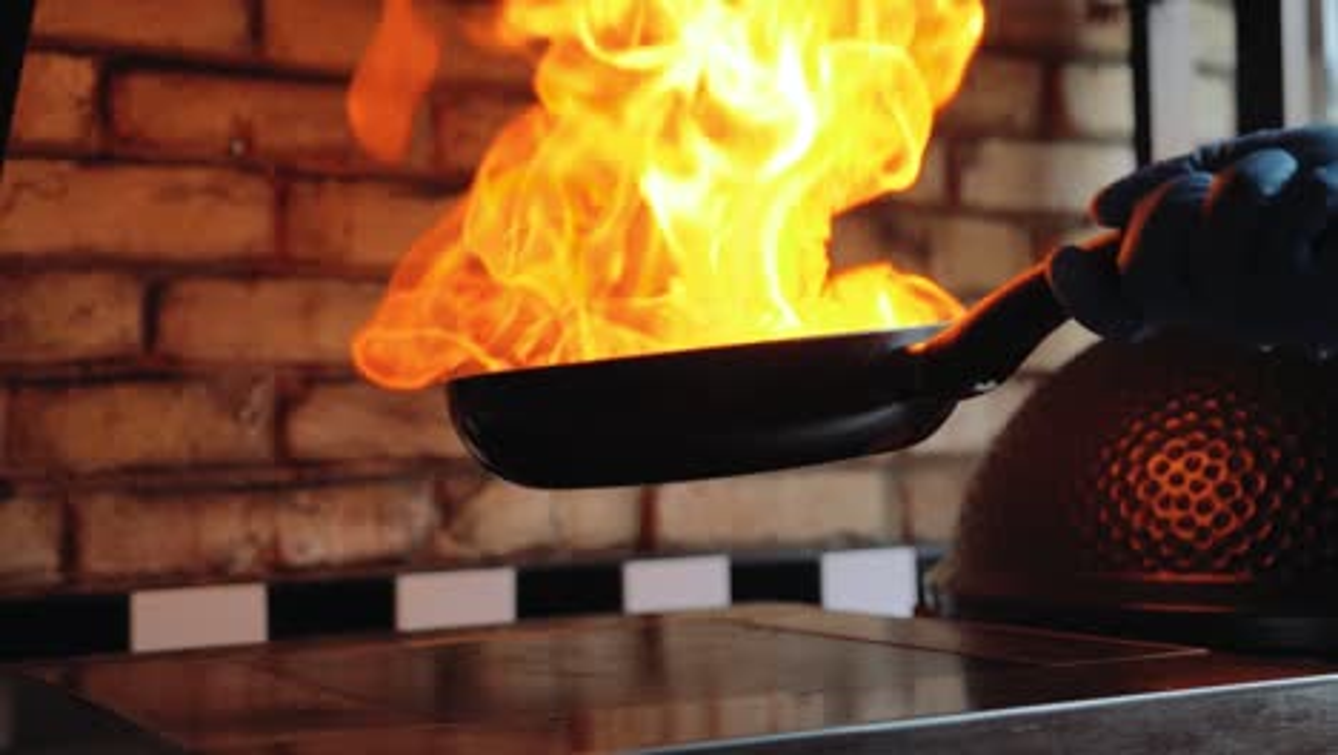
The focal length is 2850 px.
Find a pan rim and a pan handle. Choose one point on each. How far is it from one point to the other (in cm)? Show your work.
Pan rim: pixel (710, 350), depth ~ 148.6 cm
Pan handle: pixel (999, 333), depth ~ 148.2 cm
Difference in the image plane ~ 15.0 cm
Depth difference = 148.6 - 148.2 = 0.4 cm
Total distance = sqrt(difference in the image plane**2 + depth difference**2) = sqrt(15.0**2 + 0.4**2) = 15.0 cm
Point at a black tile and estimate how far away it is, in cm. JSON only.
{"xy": [330, 607], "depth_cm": 231.6}
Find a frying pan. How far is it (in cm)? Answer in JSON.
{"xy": [750, 396], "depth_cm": 148.2}
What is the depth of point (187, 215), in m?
2.270
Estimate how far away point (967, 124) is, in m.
2.638
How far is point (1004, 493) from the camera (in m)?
1.873
